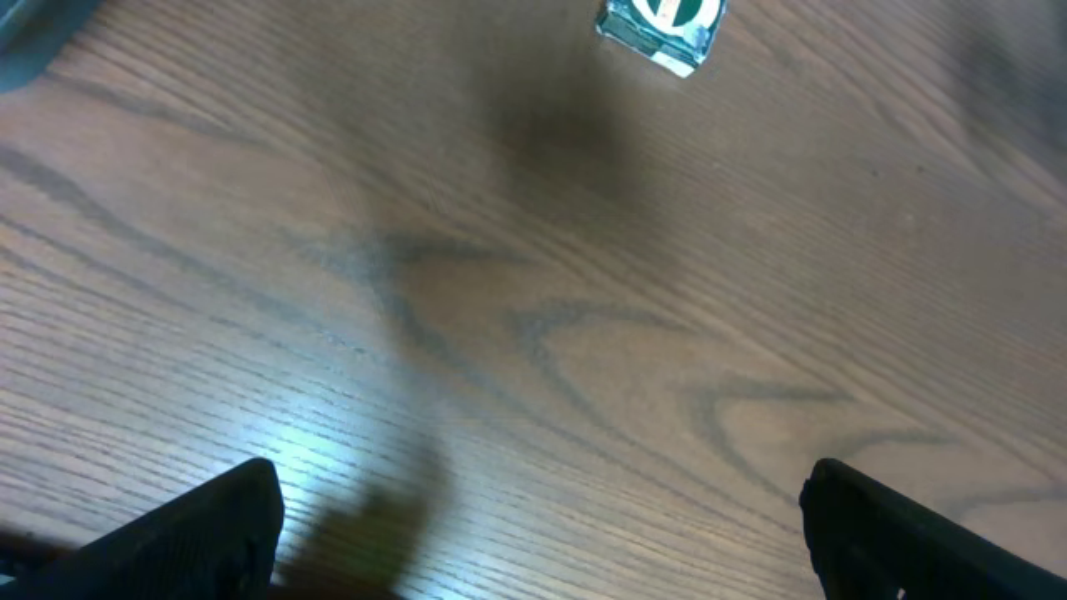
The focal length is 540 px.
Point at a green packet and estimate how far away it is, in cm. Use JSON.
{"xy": [664, 27], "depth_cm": 29.0}
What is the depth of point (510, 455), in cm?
28.0
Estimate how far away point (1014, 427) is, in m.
0.370
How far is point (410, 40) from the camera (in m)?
0.281
